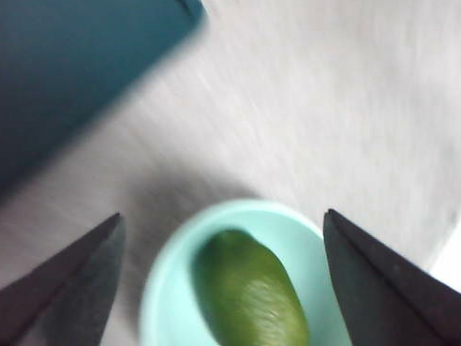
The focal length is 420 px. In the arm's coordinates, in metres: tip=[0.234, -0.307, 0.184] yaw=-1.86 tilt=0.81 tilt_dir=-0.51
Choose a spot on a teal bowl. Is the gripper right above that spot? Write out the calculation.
Teal bowl: at (165, 291)
Where the gripper would land: (172, 272)
Offset right in the picture ≈ -0.003 m
Offset up in the picture ≈ -0.010 m
Picture right, in the arm's axes = (cos(yaw), sin(yaw)) = (cos(-1.86), sin(-1.86)) = (-0.285, -0.958)
Picture up, in the arm's axes = (-sin(yaw), cos(yaw)) = (0.958, -0.285)
Move = offset right · picture right + offset up · picture up = -0.003 · (-0.285, -0.958) + (-0.010) · (0.958, -0.285) = (-0.009, 0.006) m
Goal = tip + move = (0.234, -0.307) + (-0.009, 0.006) = (0.225, -0.301) m
Length of the move = √((-0.009)² + 0.006²) = 0.011 m
Lined up (within 0.02 m)? 0.011 < 0.02, so yes
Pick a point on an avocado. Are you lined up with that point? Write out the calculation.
Avocado: at (250, 294)
Where the gripper would land: (172, 272)
Offset right in the picture ≈ 0.039 m
Offset up in the picture ≈ -0.015 m
Picture right, in the arm's axes = (cos(yaw), sin(yaw)) = (cos(-1.86), sin(-1.86)) = (-0.285, -0.958)
Picture up, in the arm's axes = (-sin(yaw), cos(yaw)) = (0.958, -0.285)
Move = offset right · picture right + offset up · picture up = 0.039 · (-0.285, -0.958) + (-0.015) · (0.958, -0.285) = (-0.025, -0.033) m
Goal = tip + move = (0.234, -0.307) + (-0.025, -0.033) = (0.209, -0.340) m
Length of the move = √((-0.025)² + (-0.033)²) = 0.041 m
Lined up (within 0.02 m)? 0.041 ≥ 0.02, so no
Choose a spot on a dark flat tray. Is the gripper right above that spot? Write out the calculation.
Dark flat tray: at (22, 55)
Where the gripper would land: (172, 272)
Offset right in the picture ≈ -0.106 m
Offset up in the picture ≈ 0.133 m
Picture right, in the arm's axes = (cos(yaw), sin(yaw)) = (cos(-1.86), sin(-1.86)) = (-0.285, -0.958)
Picture up, in the arm's axes = (-sin(yaw), cos(yaw)) = (0.958, -0.285)
Move = offset right · picture right + offset up · picture up = -0.106 · (-0.285, -0.958) + 0.133 · (0.958, -0.285) = (0.158, 0.064) m
Goal = tip + move = (0.234, -0.307) + (0.158, 0.064) = (0.392, -0.243) m
Length of the move = √(0.158² + 0.064²) = 0.170 m
Lined up (within 0.02 m)? 0.170 ≥ 0.02, so no
